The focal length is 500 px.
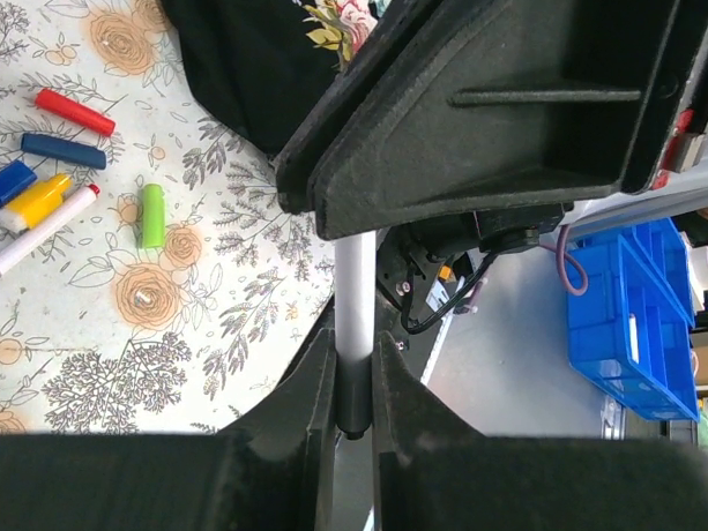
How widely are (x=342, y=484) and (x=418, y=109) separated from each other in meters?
0.336

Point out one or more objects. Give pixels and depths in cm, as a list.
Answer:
- pen (355, 276): 11.2 cm

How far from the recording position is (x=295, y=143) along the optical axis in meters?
0.101

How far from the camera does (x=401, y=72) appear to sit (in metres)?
0.095

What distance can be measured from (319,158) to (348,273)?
0.027 meters

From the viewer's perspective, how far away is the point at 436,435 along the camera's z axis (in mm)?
74

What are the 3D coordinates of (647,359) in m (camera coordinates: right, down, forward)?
(0.494, 0.158, 0.818)

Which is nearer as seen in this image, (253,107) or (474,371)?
(253,107)

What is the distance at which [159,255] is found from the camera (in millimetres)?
317

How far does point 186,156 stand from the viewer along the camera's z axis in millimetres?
348

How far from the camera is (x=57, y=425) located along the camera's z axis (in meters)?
0.256

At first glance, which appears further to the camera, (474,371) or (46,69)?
(474,371)

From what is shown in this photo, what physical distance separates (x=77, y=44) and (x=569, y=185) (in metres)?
0.318

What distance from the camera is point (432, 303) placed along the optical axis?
1.653 feet

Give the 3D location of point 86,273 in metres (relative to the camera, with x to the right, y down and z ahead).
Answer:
(-0.152, 0.004, 0.284)

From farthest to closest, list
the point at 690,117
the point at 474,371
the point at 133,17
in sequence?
the point at 474,371 → the point at 133,17 → the point at 690,117

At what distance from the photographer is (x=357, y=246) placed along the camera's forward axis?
0.360 ft

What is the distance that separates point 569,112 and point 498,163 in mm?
25
